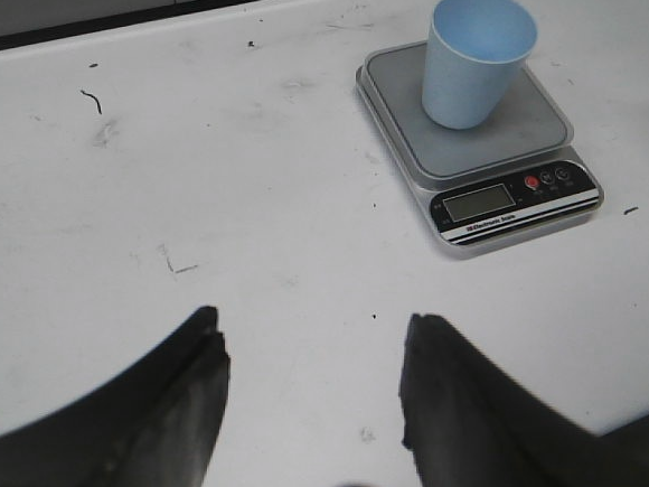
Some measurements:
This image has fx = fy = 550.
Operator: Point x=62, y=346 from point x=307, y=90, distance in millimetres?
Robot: 296 mm.
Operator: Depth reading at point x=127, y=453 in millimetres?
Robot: 69 mm.
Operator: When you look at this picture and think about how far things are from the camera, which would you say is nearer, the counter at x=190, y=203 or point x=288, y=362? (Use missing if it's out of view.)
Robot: Point x=288, y=362.
